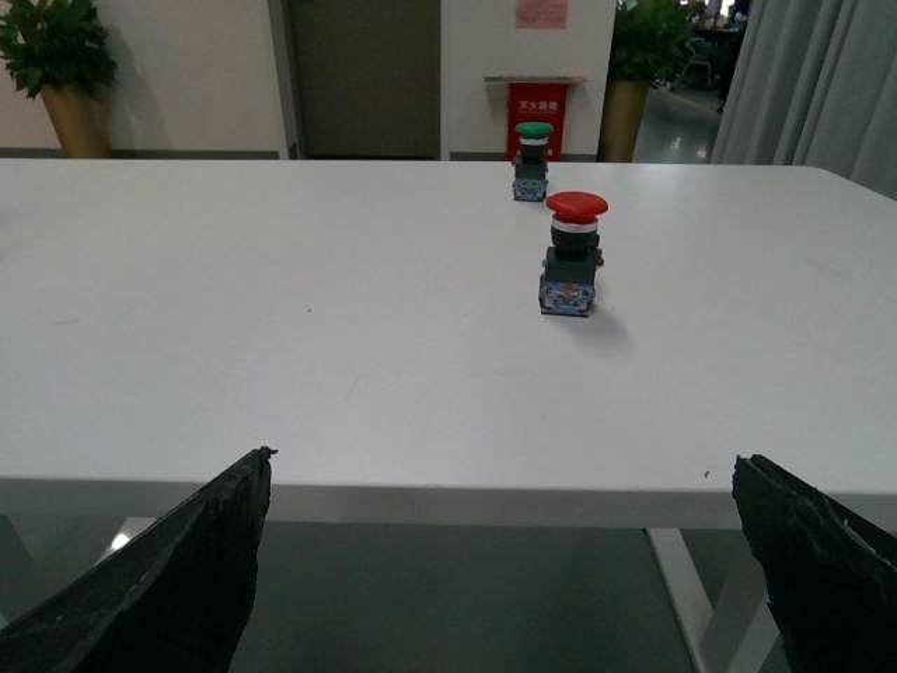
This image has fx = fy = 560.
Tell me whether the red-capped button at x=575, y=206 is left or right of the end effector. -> Right
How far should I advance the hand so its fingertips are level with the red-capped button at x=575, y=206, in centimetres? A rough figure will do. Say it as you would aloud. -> Twenty-five centimetres
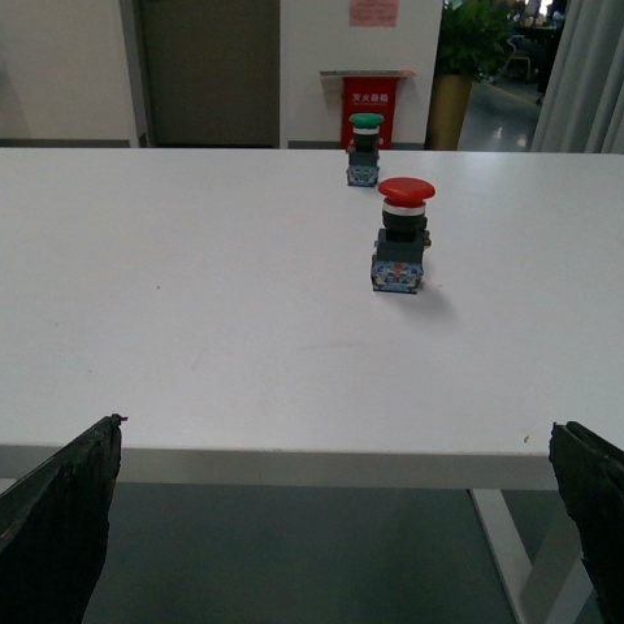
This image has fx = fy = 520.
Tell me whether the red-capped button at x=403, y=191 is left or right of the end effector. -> Right
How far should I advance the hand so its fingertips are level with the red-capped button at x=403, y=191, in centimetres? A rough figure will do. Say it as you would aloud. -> Twenty-six centimetres
